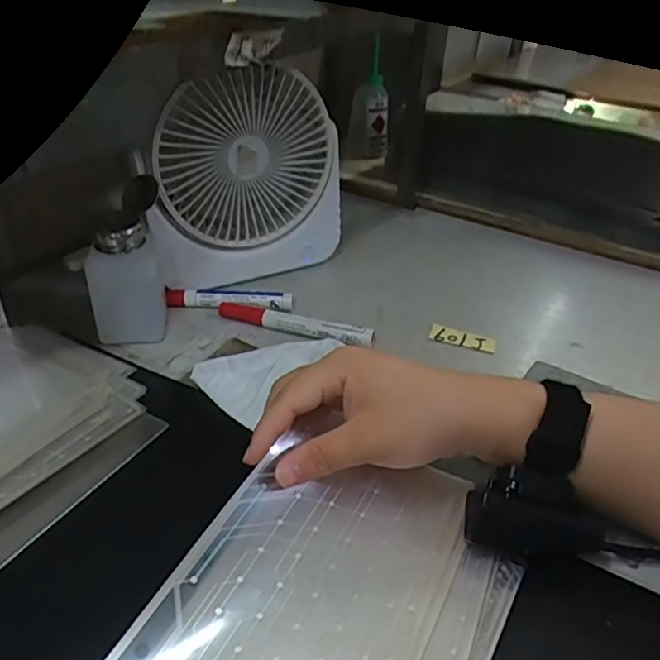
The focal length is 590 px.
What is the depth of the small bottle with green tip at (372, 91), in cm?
84.9
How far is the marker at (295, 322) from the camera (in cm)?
51.5
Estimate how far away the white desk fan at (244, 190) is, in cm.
53.6
